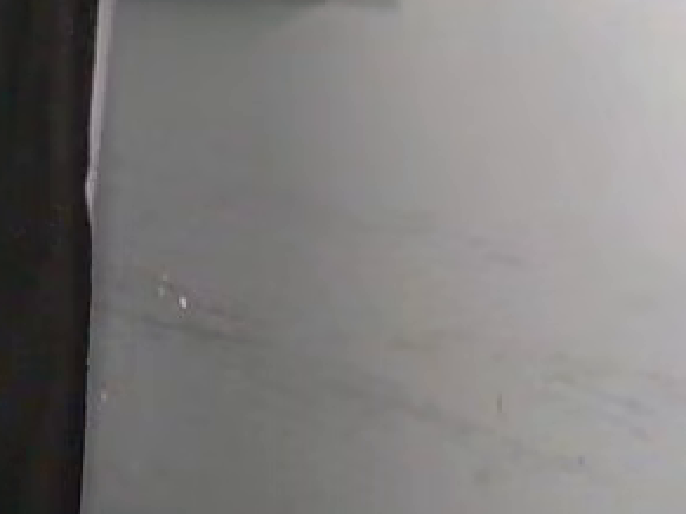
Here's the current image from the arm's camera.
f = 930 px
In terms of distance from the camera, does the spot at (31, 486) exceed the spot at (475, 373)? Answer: yes
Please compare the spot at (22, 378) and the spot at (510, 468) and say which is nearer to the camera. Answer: Closer: the spot at (510, 468)
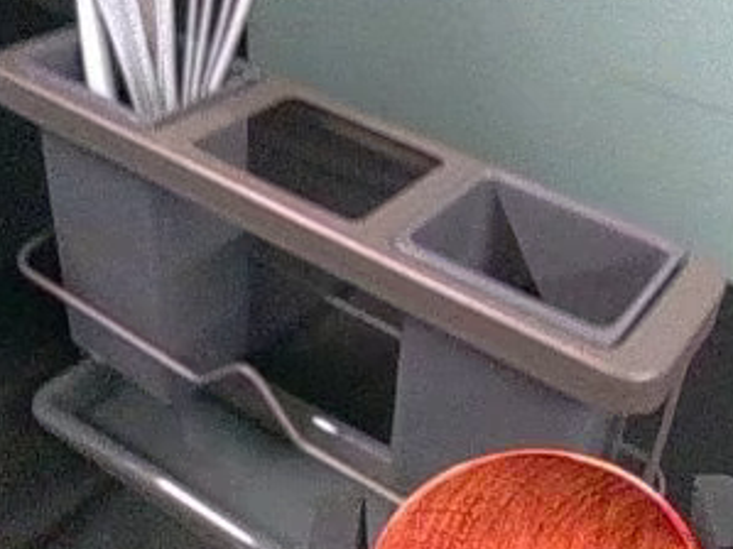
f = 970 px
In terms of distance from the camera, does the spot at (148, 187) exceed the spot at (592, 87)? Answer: no
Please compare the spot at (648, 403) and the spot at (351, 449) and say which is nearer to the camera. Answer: Closer: the spot at (648, 403)
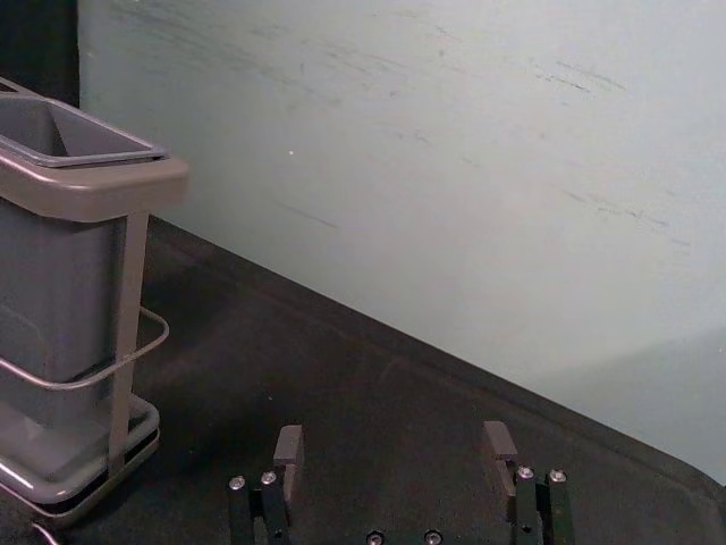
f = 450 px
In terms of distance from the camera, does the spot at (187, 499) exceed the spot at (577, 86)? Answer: no
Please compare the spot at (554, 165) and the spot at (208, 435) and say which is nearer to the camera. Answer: Closer: the spot at (208, 435)
